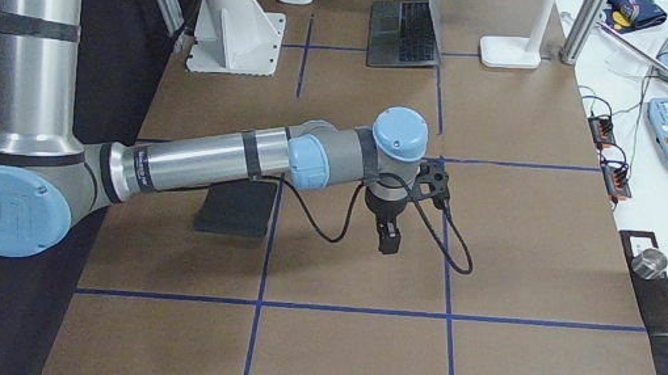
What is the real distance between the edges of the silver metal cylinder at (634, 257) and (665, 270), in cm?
8.3
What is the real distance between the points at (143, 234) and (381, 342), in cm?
59.2
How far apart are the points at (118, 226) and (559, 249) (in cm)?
101.1
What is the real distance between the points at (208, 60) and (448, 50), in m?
0.72
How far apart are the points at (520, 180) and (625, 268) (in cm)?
29.7
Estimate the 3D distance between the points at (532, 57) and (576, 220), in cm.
53.8
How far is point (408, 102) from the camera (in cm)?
135.1
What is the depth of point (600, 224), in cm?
112.8
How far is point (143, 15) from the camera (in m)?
1.46
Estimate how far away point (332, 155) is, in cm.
65.1
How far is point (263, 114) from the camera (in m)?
1.32
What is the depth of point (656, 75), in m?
1.55
